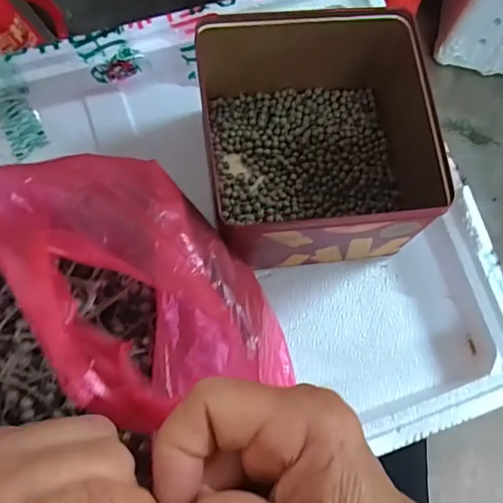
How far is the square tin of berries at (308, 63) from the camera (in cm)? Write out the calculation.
Edges: (323, 10), (323, 262)
Actual size: about 23.5 cm
Size in pixels = 262 - 10 = 252 px
Focal length: about 470 px
Depth = focal length * actual size / size in pixels = 470 * 23.5 / 252 = 43.8 cm
